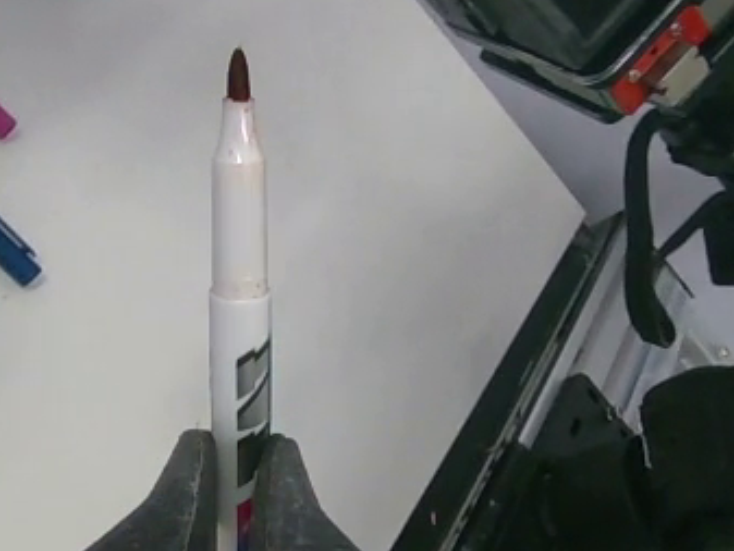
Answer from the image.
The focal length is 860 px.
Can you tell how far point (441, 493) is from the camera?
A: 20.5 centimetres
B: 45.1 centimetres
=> B
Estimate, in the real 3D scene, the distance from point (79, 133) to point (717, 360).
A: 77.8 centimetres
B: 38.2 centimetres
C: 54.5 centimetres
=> C
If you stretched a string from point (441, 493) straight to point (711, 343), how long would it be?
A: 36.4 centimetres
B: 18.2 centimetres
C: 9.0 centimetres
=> A
